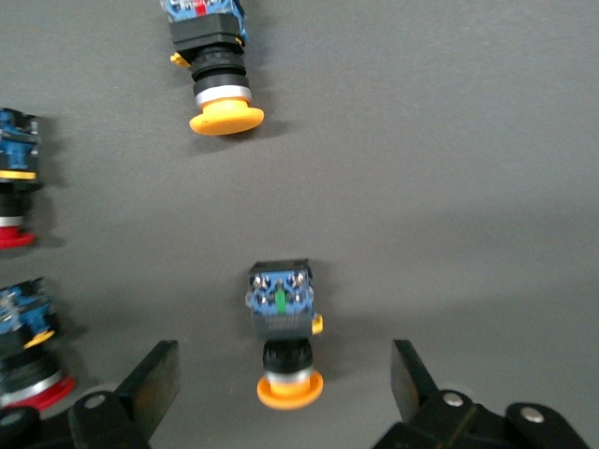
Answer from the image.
Work out how far the spot at pixel <137, 389> is from the camera's viewpoint.
a) 11.6 cm b) 6.6 cm
a
Depth estimate for the spot at pixel <48, 238>, please.
a) 21.9 cm b) 10.8 cm
a
Find the distance between the spot at pixel <527, 152> and the camera.
a) 12.3 cm b) 57.5 cm c) 34.4 cm d) 20.6 cm
d
Give me the range from the camera to the spot at pixel <105, 101>.
a) 20.7 cm b) 9.6 cm
a
What's the range from the camera to the spot at pixel <511, 365>?
a) 37.5 cm b) 62.3 cm c) 103.6 cm d) 22.6 cm
d
What's the distance to the spot at pixel <557, 205> from the camera position?
a) 12.3 cm b) 21.0 cm
b
How far from the camera would you say the spot at pixel <147, 213> is?
a) 21.6 cm b) 2.7 cm c) 10.8 cm d) 5.4 cm
a
